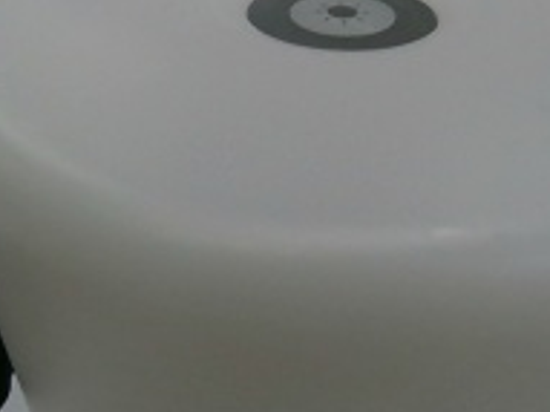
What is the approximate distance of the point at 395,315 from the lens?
5.0 cm

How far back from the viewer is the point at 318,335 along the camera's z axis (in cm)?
5.1

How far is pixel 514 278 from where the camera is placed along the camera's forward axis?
0.050m

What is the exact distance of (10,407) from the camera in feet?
0.566

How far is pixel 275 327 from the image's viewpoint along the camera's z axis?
51mm

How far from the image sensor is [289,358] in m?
0.052

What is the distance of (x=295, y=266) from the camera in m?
0.049

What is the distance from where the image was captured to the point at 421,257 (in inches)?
1.95

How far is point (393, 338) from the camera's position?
0.051m

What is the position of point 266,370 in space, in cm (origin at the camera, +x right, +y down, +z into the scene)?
(-0.1, 1.4, 5.3)
